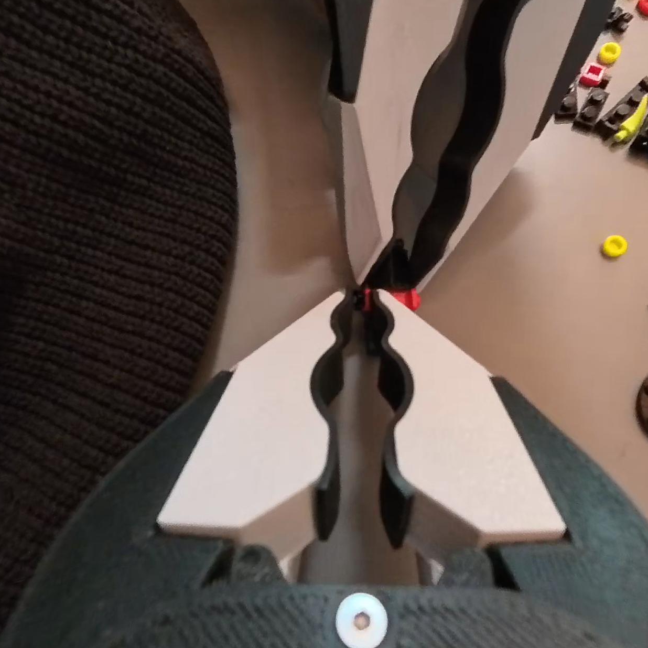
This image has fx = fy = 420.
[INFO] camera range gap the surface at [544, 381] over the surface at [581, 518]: 9.0 centimetres.
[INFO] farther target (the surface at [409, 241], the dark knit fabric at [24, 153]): The surface at [409, 241].
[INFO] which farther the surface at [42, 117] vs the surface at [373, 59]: The surface at [42, 117].
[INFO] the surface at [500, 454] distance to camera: 7.2 centimetres.
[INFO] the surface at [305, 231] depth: 18.2 centimetres.
